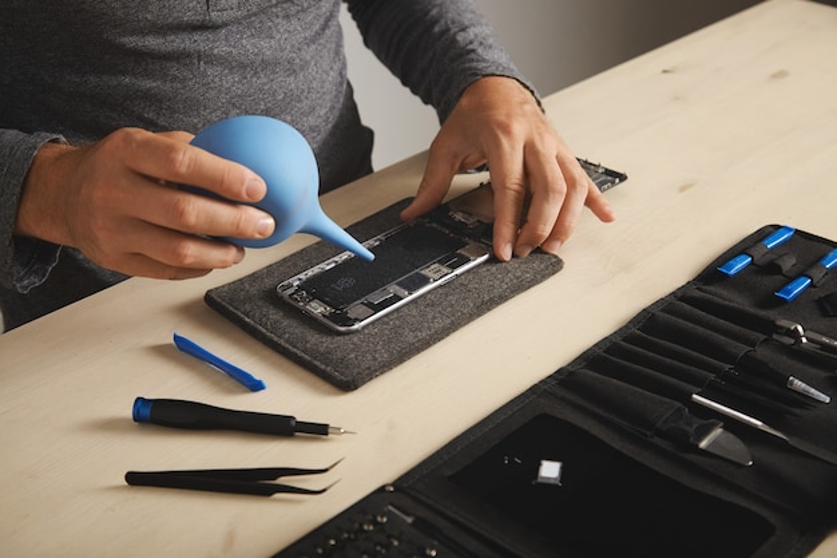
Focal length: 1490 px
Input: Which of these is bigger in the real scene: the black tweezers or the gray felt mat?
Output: the gray felt mat
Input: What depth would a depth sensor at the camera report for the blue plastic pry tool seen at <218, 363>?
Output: around 0.908 metres
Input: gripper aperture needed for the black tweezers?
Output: around 0.012 metres
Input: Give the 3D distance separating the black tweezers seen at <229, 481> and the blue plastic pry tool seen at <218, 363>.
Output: around 0.107 metres
